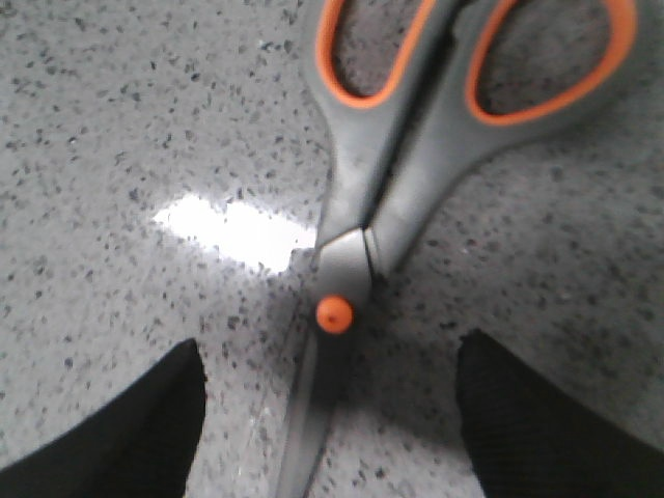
What is the full left/right, up/down, forward/back move of the jaws toward the orange pivot screw? No need to be exact.
=> 0 inches to the left, 0 inches up, 1 inch forward.
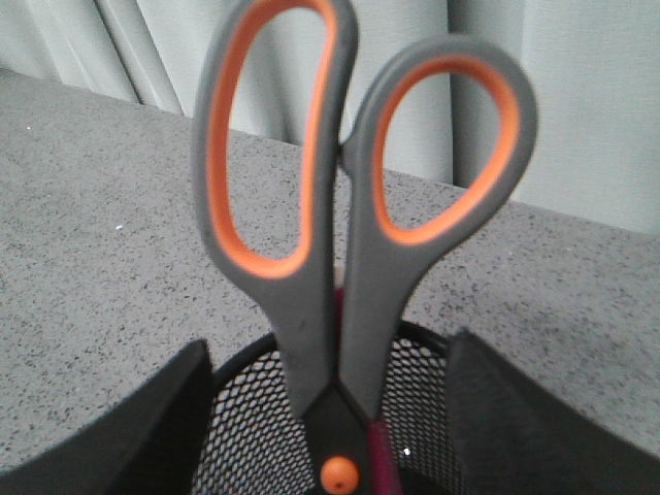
What is the full left/right, up/down, forward/back move of the jaws toward the orange pivot screw? No need to be exact.
=> 0 inches to the right, 1 inch down, 0 inches back.
